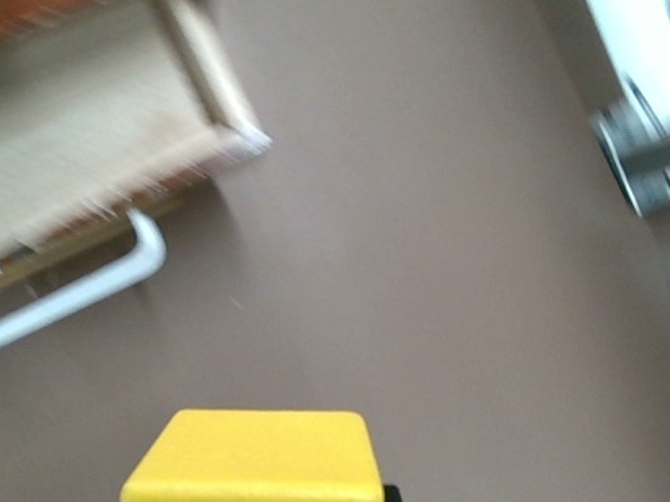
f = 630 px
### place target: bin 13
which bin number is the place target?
The place target is bin 13.

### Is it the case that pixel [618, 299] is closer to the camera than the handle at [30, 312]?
no

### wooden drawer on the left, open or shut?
Open

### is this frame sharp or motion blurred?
Mostly motion blurred

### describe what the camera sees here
A tilted, blurry view of a plain brown surface with a wooden drawer and pale handle on the left, a shiny metallic object at the right edge, and a yellow blocky piece at the bottom.

